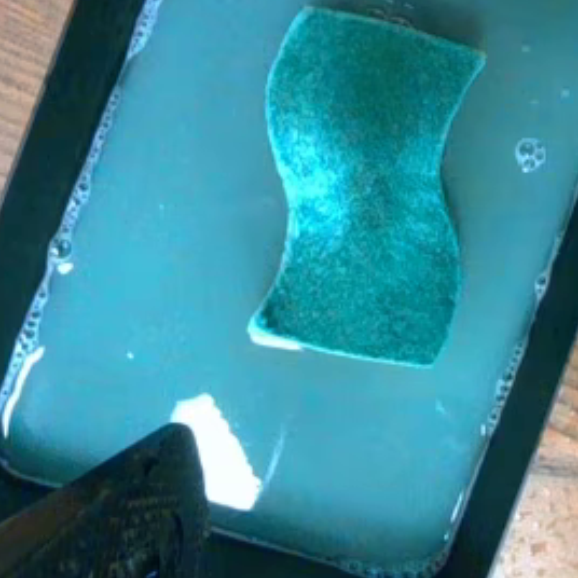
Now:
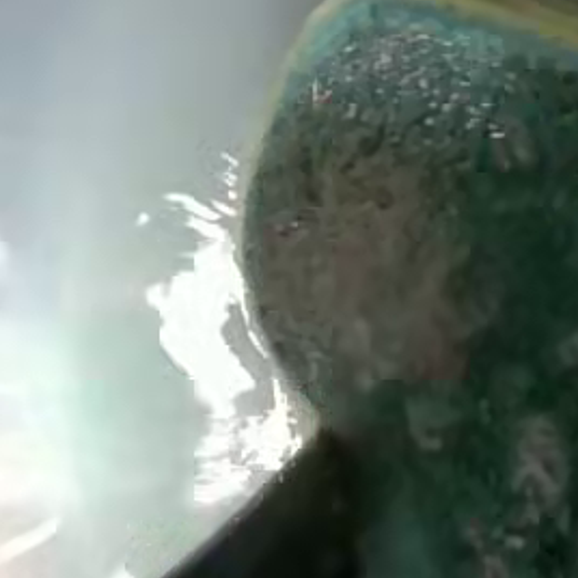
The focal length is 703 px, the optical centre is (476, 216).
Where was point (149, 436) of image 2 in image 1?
[233, 192]
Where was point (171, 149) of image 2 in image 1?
[243, 72]
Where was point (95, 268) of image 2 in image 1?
[212, 121]
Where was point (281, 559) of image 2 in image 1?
on the gripper
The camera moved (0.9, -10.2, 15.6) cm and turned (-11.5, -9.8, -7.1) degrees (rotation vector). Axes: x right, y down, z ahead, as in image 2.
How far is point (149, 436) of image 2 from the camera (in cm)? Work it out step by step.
Same point in image 1: (233, 192)
Lens distortion: small
With the camera's turn undone = (233, 192) rotated by (11.5, 9.8, 7.1) degrees = (369, 29)
Shift in y = 29 − 436 = -407 px
Pixels from centre = 29 − 216 = -187 px
Depth = (focal length × move down − pixels from centre × move ahead) ÷ shift = (703 × (-10.2) − (-187) × 15.6) ÷ (-407) = (-7170.6 − (-2917.2)) ÷ (-407) = -4253.4 ÷ (-407) = 10.5 cm
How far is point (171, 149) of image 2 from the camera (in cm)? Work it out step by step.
Same point in image 1: (243, 72)
Lens distortion: small
With the camera's turn undone = (243, 72) rotated by (11.5, 9.8, 7.1) degrees = (388, -96)
Shift in y = -96 − 149 = -245 px
Pixels from centre = -96 − 216 = -312 px
Depth = (focal length × move down − pixels from centre × move ahead) ÷ shift = (703 × (-10.2) − (-312) × 15.6) ÷ (-245) = (-7170.6 − (-4867.2)) ÷ (-245) = -2303.4 ÷ (-245) = 9.4 cm
